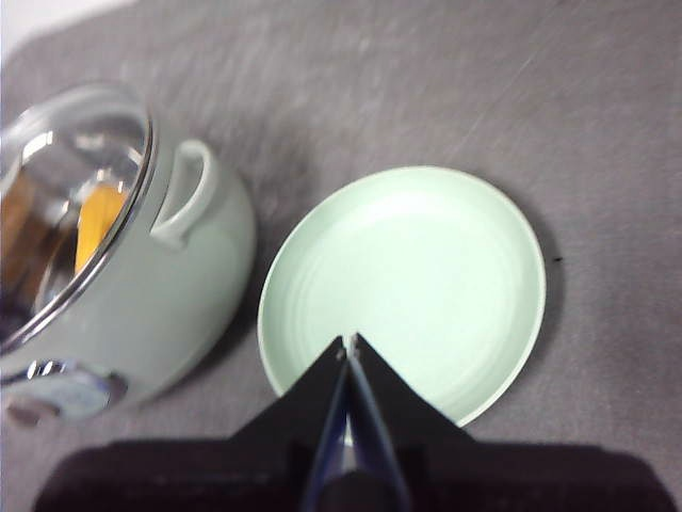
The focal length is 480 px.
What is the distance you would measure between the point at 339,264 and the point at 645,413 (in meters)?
0.216

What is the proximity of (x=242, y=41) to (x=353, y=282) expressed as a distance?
394 mm

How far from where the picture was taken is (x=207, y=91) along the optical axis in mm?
578

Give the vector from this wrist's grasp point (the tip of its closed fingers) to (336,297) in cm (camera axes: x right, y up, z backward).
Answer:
(-1.0, -0.6, -22.8)

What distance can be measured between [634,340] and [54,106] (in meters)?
0.455

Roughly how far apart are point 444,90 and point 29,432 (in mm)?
481

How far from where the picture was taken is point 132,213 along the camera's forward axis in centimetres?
29.0

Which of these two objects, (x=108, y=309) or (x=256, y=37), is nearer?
(x=108, y=309)

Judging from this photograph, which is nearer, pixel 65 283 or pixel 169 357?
pixel 169 357

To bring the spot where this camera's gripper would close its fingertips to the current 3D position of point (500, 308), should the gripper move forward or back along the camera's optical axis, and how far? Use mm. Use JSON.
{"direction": "forward", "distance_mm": 171}

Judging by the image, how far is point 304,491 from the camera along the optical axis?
0.069 metres

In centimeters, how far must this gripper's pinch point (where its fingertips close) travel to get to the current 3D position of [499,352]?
18.4

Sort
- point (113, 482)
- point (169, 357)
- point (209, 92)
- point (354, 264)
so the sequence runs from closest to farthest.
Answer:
point (113, 482)
point (169, 357)
point (354, 264)
point (209, 92)

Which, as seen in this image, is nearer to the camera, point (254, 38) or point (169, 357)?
point (169, 357)

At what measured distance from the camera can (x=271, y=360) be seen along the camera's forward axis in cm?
33.9

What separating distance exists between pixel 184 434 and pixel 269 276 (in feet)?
0.443

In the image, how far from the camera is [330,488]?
77 mm

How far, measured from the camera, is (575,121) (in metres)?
0.348

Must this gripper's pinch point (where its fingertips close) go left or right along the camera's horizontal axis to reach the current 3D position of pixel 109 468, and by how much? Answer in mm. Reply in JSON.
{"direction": "left", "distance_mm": 26}

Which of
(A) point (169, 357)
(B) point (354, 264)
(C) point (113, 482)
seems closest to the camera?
(C) point (113, 482)

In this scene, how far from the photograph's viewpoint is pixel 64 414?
331 millimetres

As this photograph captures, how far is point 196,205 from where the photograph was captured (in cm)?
29.3

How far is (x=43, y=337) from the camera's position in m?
0.278

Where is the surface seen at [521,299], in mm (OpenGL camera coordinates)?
(106, -27, -296)

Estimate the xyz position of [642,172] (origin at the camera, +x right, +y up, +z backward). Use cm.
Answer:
(18.8, 5.3, -31.0)

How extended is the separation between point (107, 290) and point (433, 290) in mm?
206

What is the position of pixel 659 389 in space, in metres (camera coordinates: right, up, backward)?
(0.164, -0.072, -0.255)
